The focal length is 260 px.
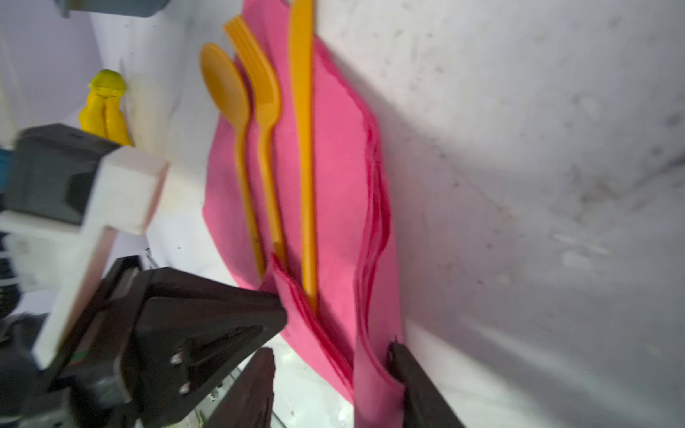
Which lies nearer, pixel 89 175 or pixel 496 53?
pixel 496 53

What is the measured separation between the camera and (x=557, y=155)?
0.069 metres

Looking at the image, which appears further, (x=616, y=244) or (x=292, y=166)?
(x=292, y=166)

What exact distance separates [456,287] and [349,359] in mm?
76

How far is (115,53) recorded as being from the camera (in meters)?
0.370

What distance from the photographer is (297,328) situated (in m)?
0.159

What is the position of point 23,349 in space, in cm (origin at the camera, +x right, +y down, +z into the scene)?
(-14.1, 5.6, 10.9)

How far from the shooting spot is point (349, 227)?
12.1 centimetres

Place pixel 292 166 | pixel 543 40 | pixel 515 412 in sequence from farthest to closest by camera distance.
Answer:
pixel 292 166
pixel 515 412
pixel 543 40

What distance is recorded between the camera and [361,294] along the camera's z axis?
93 mm

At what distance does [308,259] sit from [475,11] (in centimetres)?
11.5

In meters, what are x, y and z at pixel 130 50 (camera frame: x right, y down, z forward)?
(-0.267, -0.192, 0.312)

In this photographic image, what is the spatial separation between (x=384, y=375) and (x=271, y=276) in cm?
11.3

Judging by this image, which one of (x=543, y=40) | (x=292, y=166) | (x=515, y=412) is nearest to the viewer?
(x=543, y=40)

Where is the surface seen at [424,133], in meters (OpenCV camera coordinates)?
(0.027, -0.025, 0.088)

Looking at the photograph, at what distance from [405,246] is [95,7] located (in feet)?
0.829

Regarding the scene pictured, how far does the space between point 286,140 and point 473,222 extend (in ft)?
0.311

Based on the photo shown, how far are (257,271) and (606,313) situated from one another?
180 millimetres

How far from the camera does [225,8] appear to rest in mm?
149

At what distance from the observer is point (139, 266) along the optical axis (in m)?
0.170

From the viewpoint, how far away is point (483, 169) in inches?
3.15

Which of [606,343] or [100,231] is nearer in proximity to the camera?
[606,343]

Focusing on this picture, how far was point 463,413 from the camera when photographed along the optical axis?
0.352 ft
